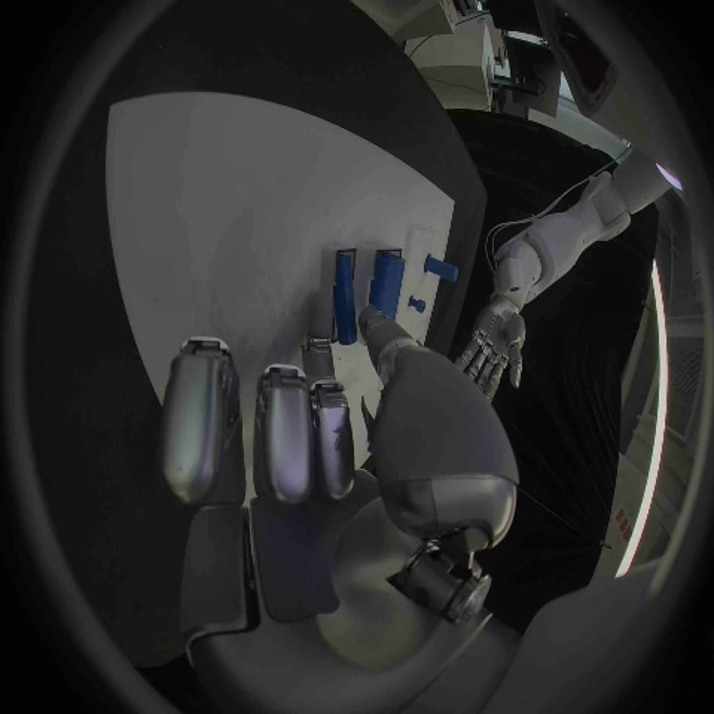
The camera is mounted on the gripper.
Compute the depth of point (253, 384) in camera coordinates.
13.4 centimeters from the camera.

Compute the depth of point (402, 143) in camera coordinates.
16.0 centimeters from the camera.

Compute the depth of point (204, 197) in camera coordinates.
7.0 centimeters from the camera.

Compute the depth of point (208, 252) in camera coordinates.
8.3 centimeters from the camera.

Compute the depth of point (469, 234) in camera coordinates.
46.2 centimeters from the camera.

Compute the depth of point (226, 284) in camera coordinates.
9.7 centimeters from the camera.

